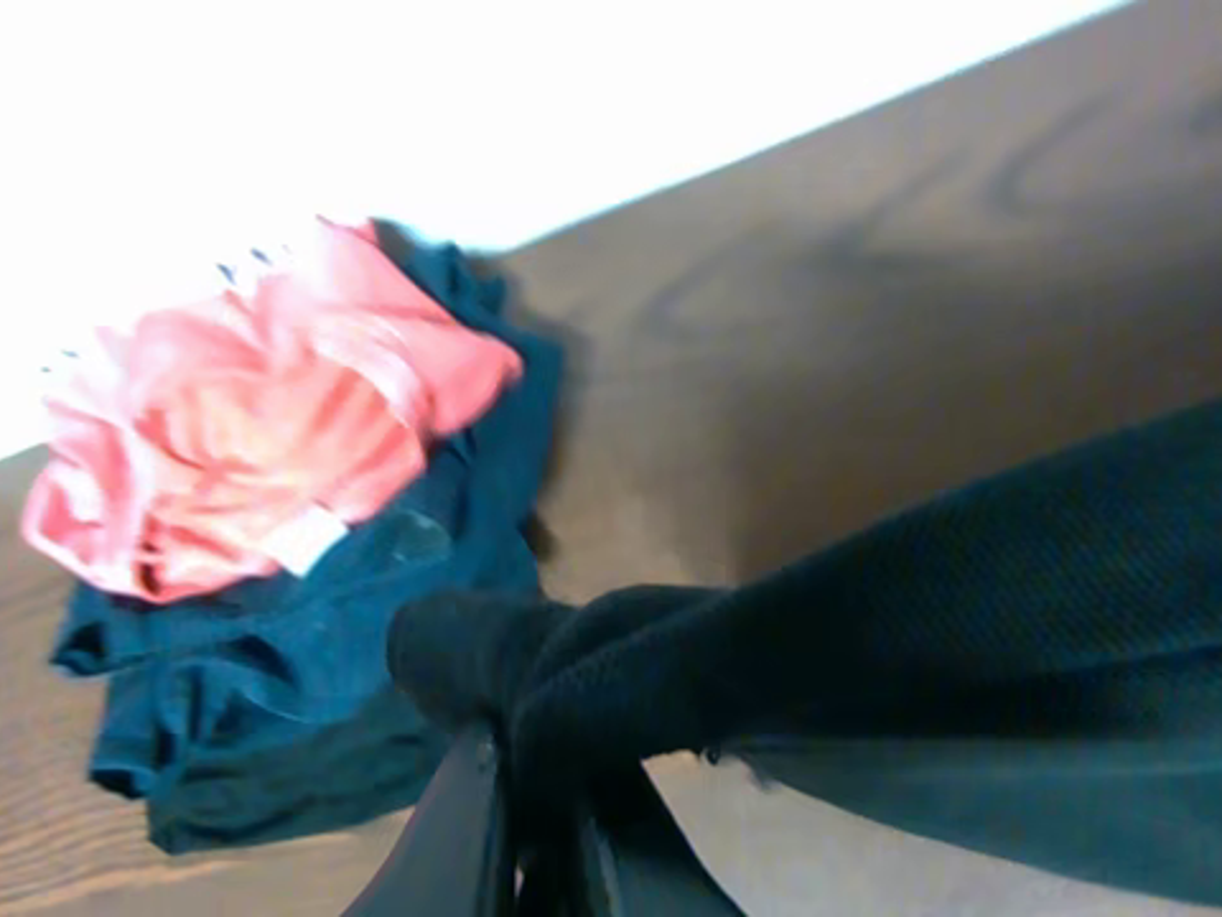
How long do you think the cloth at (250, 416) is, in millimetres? 245 millimetres
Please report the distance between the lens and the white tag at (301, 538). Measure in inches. 15.6 inches
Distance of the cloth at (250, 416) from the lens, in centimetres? 41.3 centimetres
